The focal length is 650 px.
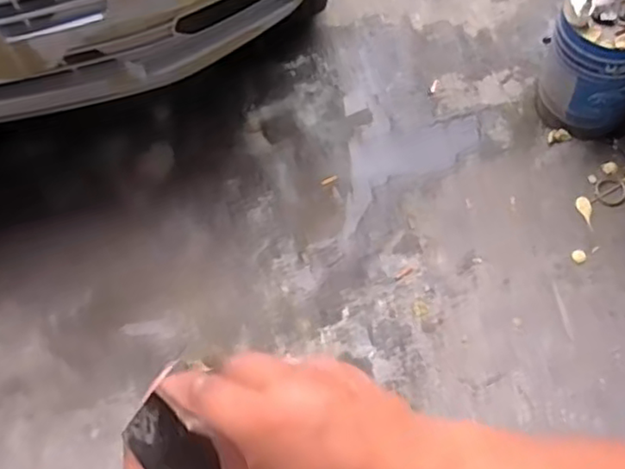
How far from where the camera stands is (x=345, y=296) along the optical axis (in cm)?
165.4

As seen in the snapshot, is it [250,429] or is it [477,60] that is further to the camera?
[477,60]

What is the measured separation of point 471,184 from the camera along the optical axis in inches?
68.57

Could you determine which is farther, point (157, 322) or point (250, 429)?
point (157, 322)

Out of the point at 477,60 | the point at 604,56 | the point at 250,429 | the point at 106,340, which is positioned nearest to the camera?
the point at 250,429

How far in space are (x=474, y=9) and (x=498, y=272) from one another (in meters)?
0.969

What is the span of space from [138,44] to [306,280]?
67.5 centimetres

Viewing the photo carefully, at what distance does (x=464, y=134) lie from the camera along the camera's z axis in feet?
5.964

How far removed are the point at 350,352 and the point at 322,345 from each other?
6.9 cm

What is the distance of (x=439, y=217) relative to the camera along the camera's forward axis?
1.720 meters

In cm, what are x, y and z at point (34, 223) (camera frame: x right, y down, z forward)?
(-70.9, -2.7, 183.3)

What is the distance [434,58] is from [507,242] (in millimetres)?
660

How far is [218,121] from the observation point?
75.73 inches

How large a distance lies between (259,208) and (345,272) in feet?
1.005

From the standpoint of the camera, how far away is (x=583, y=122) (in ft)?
5.738

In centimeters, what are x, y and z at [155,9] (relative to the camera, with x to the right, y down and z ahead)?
(-29.3, -44.2, 133.8)

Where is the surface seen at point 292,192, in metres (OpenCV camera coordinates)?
(-0.038, -0.115, 1.826)

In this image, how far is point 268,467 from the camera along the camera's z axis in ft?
0.904

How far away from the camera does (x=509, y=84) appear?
192.8cm

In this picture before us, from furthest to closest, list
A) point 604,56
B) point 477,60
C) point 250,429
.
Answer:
1. point 477,60
2. point 604,56
3. point 250,429

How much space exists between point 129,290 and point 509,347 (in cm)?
98.2

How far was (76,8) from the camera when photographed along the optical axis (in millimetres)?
1283
